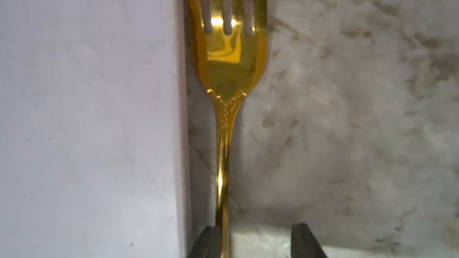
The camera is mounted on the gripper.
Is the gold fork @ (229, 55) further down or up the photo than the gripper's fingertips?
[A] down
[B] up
B
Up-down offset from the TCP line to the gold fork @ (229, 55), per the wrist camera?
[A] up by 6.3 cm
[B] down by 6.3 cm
A
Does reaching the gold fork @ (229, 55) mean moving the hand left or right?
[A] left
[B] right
A
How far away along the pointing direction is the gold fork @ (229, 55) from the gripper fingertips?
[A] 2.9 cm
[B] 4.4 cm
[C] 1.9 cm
C
